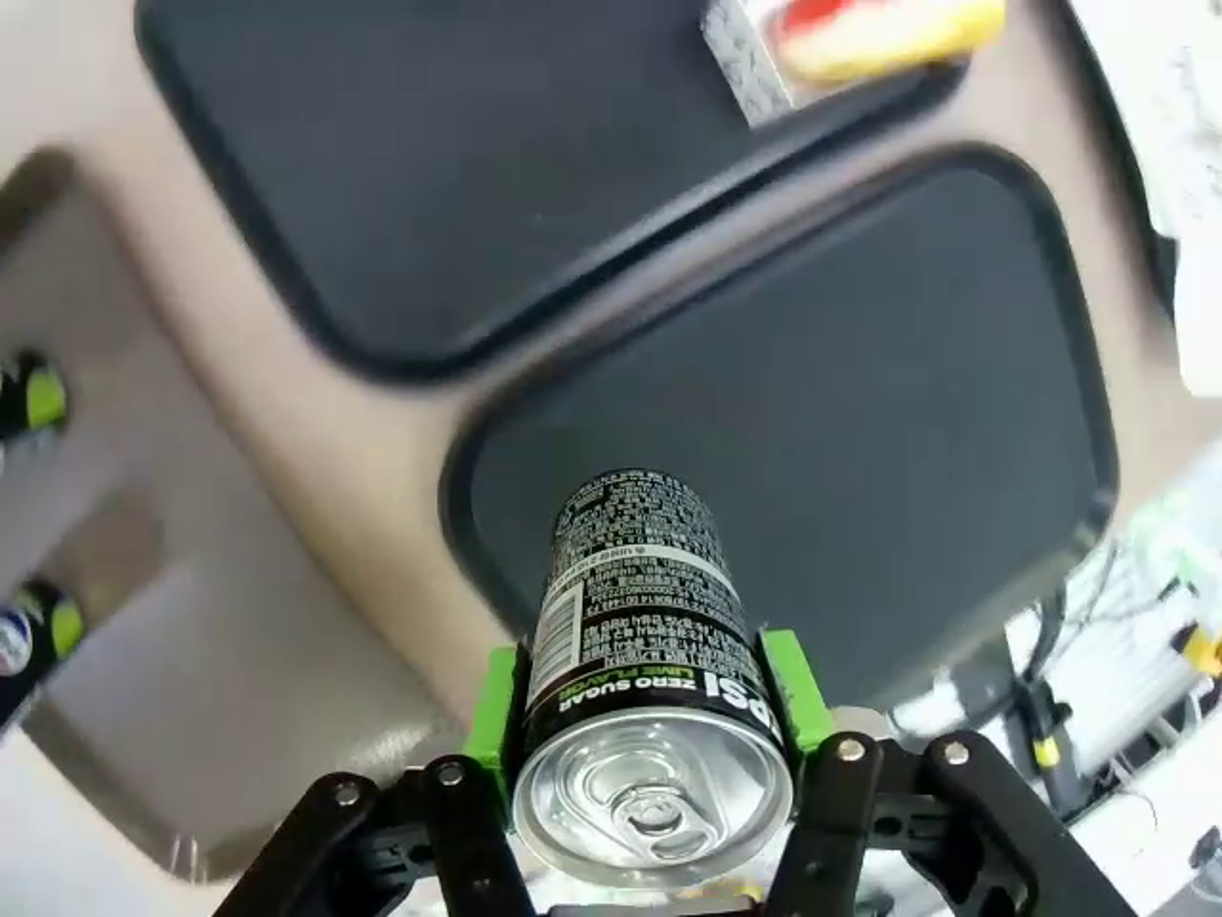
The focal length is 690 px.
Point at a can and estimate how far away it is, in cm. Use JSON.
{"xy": [655, 784], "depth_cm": 11.1}
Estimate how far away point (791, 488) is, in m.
0.328
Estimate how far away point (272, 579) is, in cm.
31.1
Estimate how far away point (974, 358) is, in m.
0.315
